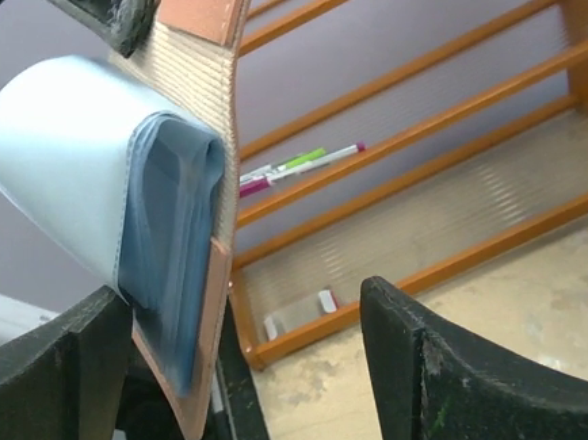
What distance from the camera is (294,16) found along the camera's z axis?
1.514 ft

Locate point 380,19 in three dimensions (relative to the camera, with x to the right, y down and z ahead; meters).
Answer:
(0.097, -0.228, 0.619)

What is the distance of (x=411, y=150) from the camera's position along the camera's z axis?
2.290 feet

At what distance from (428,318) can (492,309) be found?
441mm

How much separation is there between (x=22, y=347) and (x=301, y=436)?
0.440 m

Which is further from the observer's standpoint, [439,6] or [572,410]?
[439,6]

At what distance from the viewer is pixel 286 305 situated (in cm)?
62.1

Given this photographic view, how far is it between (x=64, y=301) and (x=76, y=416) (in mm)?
691

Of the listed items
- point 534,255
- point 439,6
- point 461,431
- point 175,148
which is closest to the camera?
point 461,431

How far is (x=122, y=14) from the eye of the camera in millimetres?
144

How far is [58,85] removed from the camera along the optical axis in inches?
5.64

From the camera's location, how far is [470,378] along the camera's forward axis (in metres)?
0.081

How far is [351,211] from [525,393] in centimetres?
62.5

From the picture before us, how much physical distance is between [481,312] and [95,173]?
46.9 cm

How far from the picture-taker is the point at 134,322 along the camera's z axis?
138 millimetres

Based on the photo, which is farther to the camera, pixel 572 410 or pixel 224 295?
pixel 224 295

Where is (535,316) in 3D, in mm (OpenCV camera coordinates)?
(217, 87, 494)

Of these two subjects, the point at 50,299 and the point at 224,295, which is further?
the point at 50,299

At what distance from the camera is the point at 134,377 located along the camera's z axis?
40.8 centimetres

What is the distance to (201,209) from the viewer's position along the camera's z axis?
0.372 ft

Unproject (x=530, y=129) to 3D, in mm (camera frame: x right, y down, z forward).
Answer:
(296, -114, 694)

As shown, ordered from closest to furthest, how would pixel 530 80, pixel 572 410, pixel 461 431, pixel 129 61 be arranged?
1. pixel 572 410
2. pixel 461 431
3. pixel 129 61
4. pixel 530 80

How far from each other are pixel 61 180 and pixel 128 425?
35.5cm
